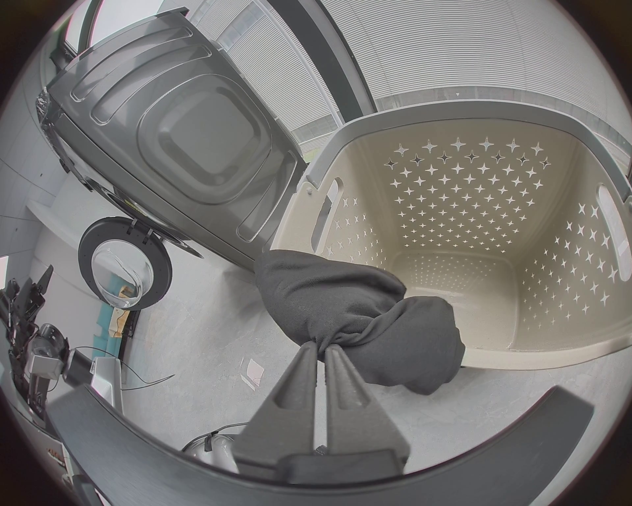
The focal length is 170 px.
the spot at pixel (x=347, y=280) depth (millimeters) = 124
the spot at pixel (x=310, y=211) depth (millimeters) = 186
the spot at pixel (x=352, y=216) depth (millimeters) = 259
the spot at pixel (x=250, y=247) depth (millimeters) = 377
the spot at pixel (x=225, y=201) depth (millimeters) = 318
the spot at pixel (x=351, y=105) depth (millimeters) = 399
